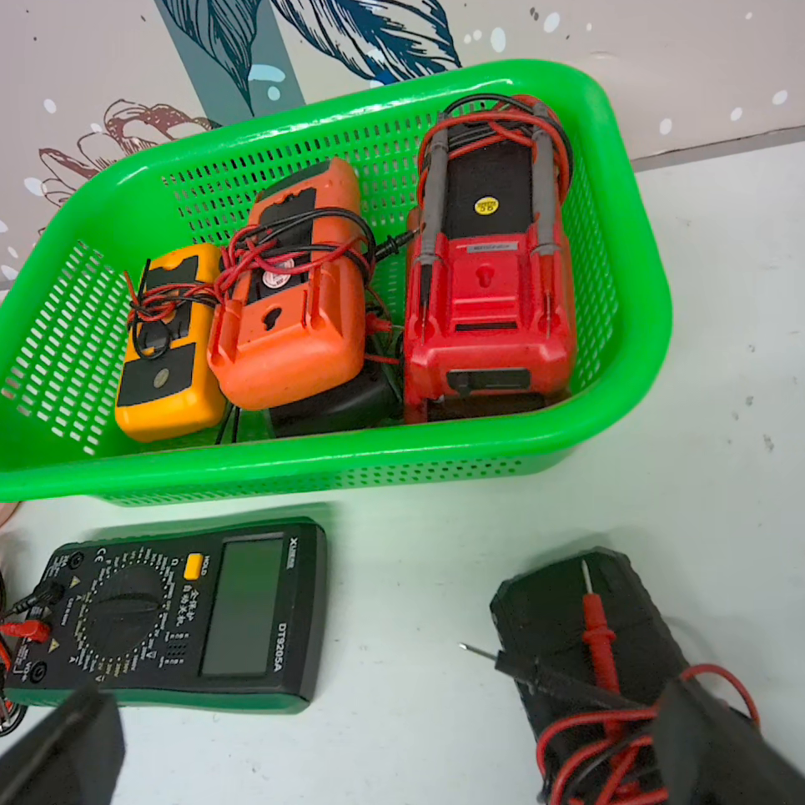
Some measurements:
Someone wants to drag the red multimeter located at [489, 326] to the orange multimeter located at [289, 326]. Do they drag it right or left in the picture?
left
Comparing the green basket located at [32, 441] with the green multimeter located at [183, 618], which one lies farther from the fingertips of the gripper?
green basket
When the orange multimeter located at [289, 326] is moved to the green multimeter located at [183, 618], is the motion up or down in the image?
down
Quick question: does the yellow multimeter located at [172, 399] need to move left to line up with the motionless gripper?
No
